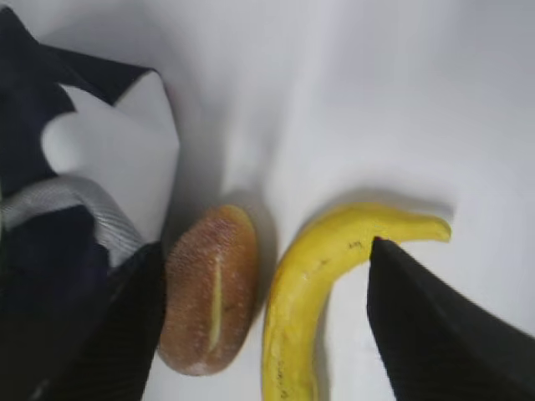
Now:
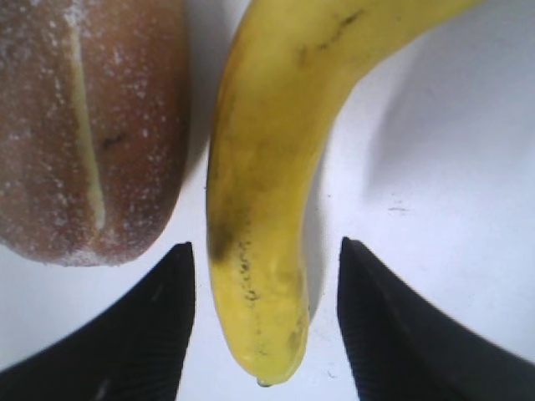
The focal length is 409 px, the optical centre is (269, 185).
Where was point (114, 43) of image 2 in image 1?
[232, 269]
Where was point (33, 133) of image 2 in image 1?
[197, 304]
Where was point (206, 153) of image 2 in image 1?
[263, 309]
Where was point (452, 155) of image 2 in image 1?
hidden
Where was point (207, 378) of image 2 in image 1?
out of view
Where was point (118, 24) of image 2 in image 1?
[234, 261]
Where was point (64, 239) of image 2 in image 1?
[196, 354]
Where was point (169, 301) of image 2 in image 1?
on the gripper
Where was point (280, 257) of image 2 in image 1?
[299, 371]
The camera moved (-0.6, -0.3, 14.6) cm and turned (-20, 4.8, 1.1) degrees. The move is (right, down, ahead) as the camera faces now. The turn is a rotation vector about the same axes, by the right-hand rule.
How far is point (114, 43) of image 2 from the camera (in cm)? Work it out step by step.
In image 1: (232, 269)
Lens distortion: small
With the camera's turn undone = (232, 269) rotated by (20, -4.8, -1.1) degrees = (198, 126)
Shift in x = 198 - 114 = 84 px
Pixels from centre = 198 - 269 = -71 px
Depth = (focal length × move right - pixels from centre × move ahead) / shift = (409 × (-0.6) - (-71) × 14.6) / 84 = (-245.4 - (-1036.6)) / 84 = 791.2 / 84 = 9.4 cm
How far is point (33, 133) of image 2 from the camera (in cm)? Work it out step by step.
In image 1: (197, 304)
Lens distortion: small
With the camera's turn undone = (197, 304) rotated by (20, -4.8, -1.1) degrees = (165, 160)
Shift in x = 165 - 33 = 132 px
Pixels from centre = 165 - 269 = -104 px
Depth = (focal length × move right - pixels from centre × move ahead) / shift = (409 × (-0.6) - (-104) × 14.6) / 132 = (-245.4 - (-1518.4)) / 132 = 1273 / 132 = 9.6 cm
